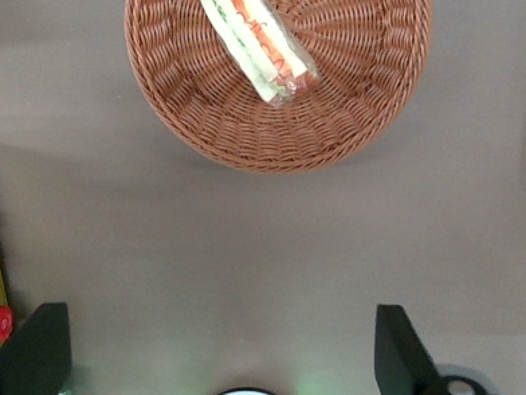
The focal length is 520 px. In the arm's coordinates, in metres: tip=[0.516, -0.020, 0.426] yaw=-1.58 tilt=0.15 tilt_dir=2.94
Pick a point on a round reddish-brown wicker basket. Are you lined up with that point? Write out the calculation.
Round reddish-brown wicker basket: pixel (368, 98)
Where the gripper would land: (262, 73)
Error right in the image ≈ 0.110 m
Error up in the image ≈ -0.022 m
Image right, in the arm's axes = (cos(yaw), sin(yaw)) = (cos(-1.58), sin(-1.58)) = (-0.009, -1.000)
Image up, in the arm's axes = (-sin(yaw), cos(yaw)) = (1.000, -0.009)
Move = error right × image right + error up × image up = 0.110 × (-0.009, -1.000) + (-0.022) × (1.000, -0.009) = (-0.023, -0.110) m
Target = tip + move = (0.516, -0.020) + (-0.023, -0.110) = (0.493, -0.130) m
Length of the move = √((-0.023)² + (-0.110)²) = 0.112 m
Lined up (within 0.02 m)? 0.112 ≥ 0.02, so no
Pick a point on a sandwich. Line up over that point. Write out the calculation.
Sandwich: pixel (258, 36)
Where the gripper would land: (262, 73)
Error right in the image ≈ 0.000 m
Error up in the image ≈ 0.050 m
Image right, in the arm's axes = (cos(yaw), sin(yaw)) = (cos(-1.58), sin(-1.58)) = (-0.009, -1.000)
Image up, in the arm's axes = (-sin(yaw), cos(yaw)) = (1.000, -0.009)
Move = error right × image right + error up × image up = 0.000 × (-0.009, -1.000) + 0.050 × (1.000, -0.009) = (0.050, 0.000) m
Target = tip + move = (0.516, -0.020) + (0.050, 0.000) = (0.566, -0.020) m
Length of the move = √(0.050² + 0.000²) = 0.050 m
Already lined up (within 0.02 m)? 0.050 ≥ 0.02, so no
